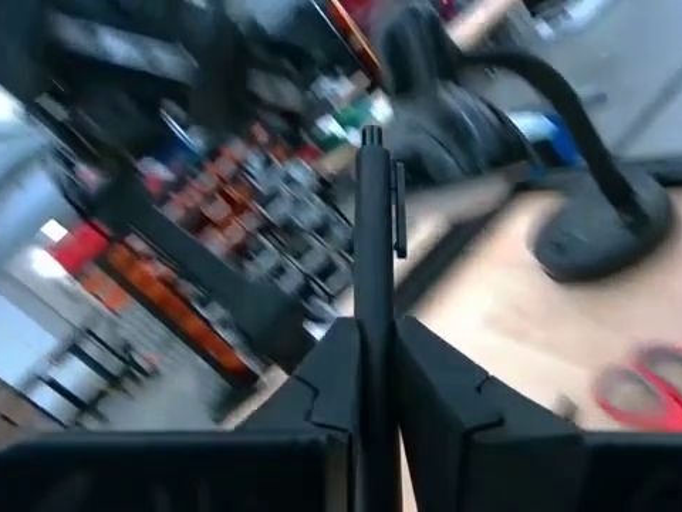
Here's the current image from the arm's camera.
<question>In this picture, how far from the camera is point (7, 265)?</question>
<answer>3.84 m.</answer>
<question>In this picture, how far from the camera is point (232, 181)?</question>
<answer>2.08 m.</answer>
<question>In this picture, how far from the camera is point (108, 406)?</question>
<answer>4.32 m.</answer>
<question>In this picture, how far from the camera is point (326, 231)?</question>
<answer>2.24 m.</answer>
<question>In this picture, how far from the camera is point (569, 44)?</question>
<answer>3.62 m.</answer>
<question>In this picture, how far from the camera is point (584, 41)?</question>
<answer>3.44 m.</answer>
<question>what is distance of point (253, 117) to the camera</question>
<answer>0.22 m.</answer>
